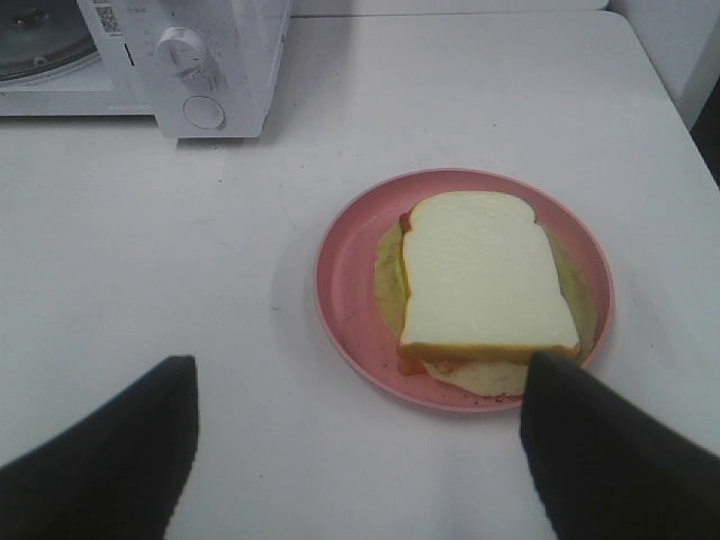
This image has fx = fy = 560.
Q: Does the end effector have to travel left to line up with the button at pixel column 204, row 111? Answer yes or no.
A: Yes.
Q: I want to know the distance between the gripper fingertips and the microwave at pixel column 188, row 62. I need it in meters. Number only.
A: 0.394
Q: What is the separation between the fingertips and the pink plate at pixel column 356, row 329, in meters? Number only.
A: 0.283
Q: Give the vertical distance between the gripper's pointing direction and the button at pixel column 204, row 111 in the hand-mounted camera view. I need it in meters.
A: up by 0.007
